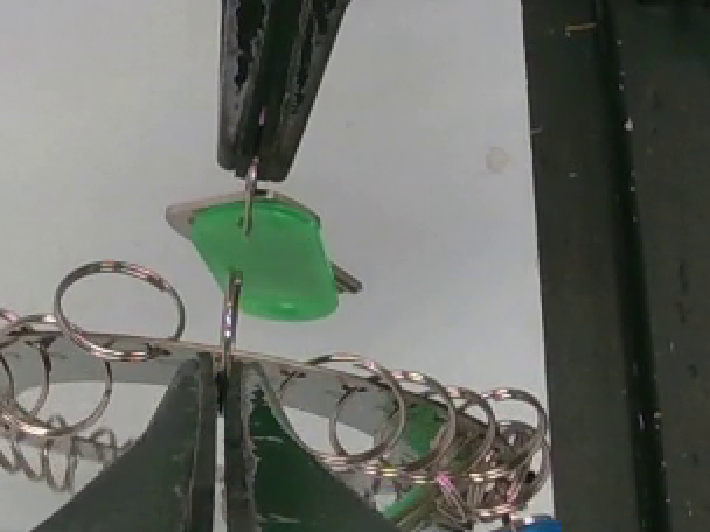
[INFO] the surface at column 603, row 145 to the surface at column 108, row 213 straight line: 24 cm
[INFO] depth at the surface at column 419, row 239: 43 cm
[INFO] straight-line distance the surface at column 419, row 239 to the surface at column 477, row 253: 3 cm
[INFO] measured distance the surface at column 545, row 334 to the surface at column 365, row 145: 12 cm
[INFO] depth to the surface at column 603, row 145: 44 cm
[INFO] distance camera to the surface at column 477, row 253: 42 cm
